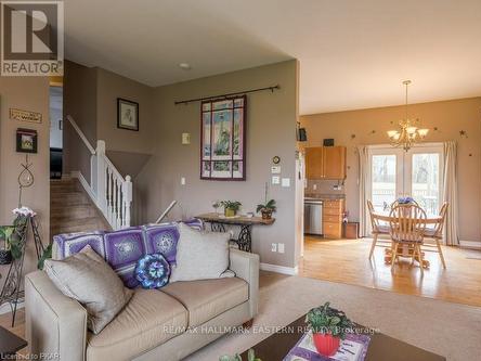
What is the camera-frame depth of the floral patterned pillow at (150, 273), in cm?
219.1
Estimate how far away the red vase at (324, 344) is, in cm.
141.2
